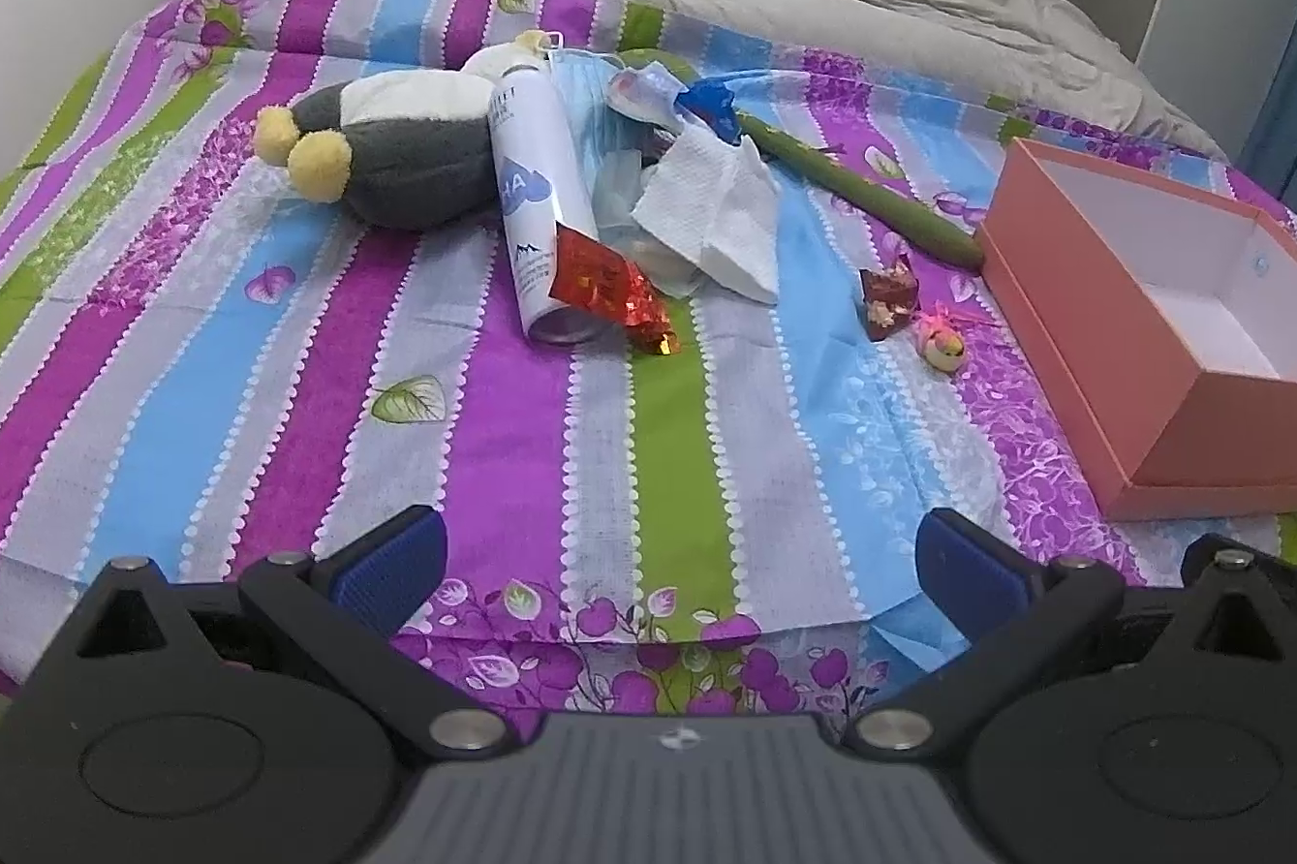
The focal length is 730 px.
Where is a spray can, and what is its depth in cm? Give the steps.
Location: (541, 185)
Opposite edges: (503, 211), (589, 198)
Apparent span = √((589 - 503)² + (211 - 198)²) = 87 px
Actual span ≈ 6.0 cm
Depth = focal length × actual span / apparent span = 730 × 6.0 / 87 = 50.3 cm
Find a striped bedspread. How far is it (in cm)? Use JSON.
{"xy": [187, 364], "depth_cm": 39.7}
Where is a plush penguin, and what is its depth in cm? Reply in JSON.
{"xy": [396, 146], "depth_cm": 46.6}
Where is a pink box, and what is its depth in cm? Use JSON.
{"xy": [1209, 373], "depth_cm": 32.2}
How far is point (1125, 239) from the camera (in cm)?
62.0
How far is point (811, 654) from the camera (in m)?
0.325
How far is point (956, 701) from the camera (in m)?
0.062
